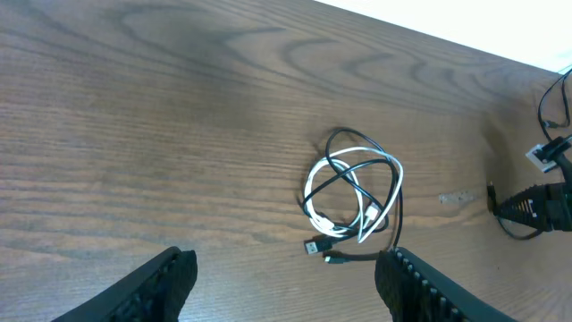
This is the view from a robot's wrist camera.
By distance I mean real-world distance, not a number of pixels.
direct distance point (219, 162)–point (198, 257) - 10.3 cm
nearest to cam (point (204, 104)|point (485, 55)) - point (204, 104)
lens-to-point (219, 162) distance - 32.8 cm
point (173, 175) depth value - 30.5 cm
